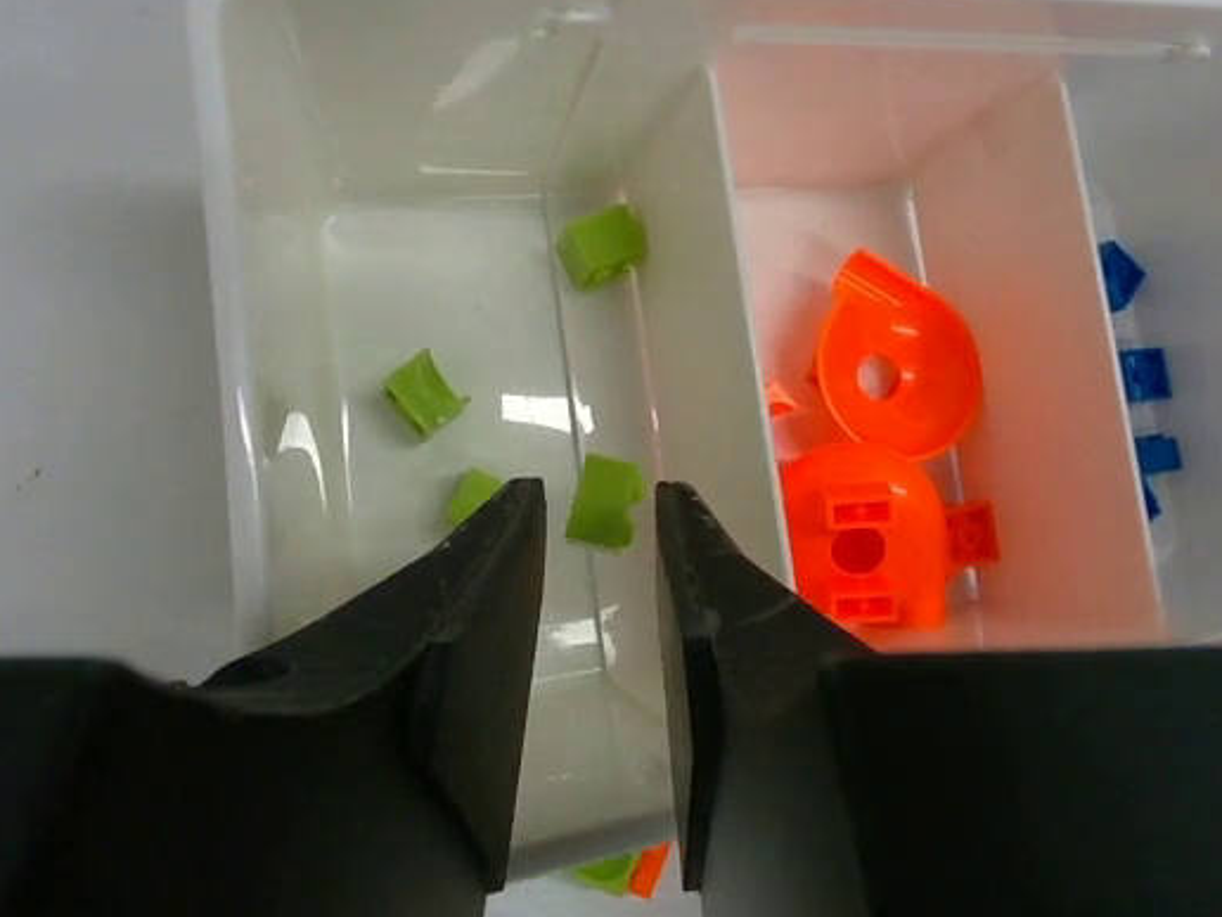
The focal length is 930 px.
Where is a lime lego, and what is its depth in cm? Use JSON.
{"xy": [607, 479], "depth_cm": 23.1}
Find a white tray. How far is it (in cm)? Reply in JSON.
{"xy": [228, 292], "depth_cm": 13.3}
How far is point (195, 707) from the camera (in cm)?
4.0
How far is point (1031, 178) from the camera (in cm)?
21.9
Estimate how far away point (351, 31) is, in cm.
16.1
